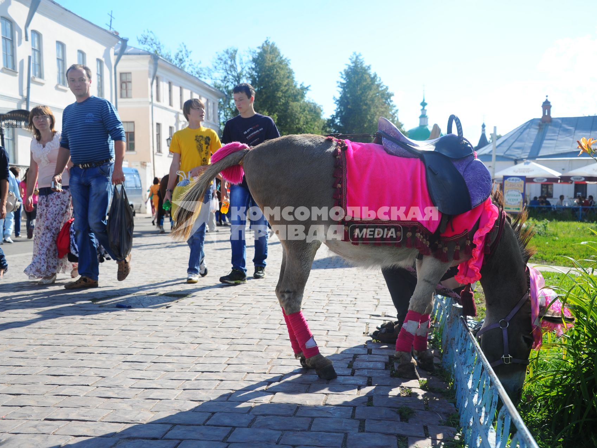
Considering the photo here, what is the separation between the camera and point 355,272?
8132 millimetres

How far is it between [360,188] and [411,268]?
980 millimetres

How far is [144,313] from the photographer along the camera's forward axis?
5.18 metres

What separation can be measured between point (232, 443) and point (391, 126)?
92.8 inches

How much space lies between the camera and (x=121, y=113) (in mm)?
40415

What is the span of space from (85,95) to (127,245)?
6.03 feet

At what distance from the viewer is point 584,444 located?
2.60 meters

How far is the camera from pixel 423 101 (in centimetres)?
6585

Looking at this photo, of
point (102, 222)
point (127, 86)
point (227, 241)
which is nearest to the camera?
point (102, 222)

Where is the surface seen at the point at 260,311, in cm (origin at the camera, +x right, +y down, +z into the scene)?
(-38, 88, 530)

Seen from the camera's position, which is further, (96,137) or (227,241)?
(227,241)

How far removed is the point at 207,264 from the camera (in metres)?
9.08

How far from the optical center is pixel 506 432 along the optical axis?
1.95 m

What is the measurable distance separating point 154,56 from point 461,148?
39.3 meters

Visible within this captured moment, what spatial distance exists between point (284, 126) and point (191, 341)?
45.9 meters

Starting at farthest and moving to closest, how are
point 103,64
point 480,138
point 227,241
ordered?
point 480,138 > point 103,64 > point 227,241

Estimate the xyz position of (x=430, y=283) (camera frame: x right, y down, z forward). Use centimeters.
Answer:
(85, 38, 338)

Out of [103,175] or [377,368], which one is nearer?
[377,368]

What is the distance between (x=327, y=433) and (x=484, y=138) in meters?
77.7

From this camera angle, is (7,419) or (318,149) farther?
(318,149)

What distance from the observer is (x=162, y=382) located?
334cm

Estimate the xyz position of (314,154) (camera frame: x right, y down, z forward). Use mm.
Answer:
(105, -465, 3491)

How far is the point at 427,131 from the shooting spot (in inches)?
1457
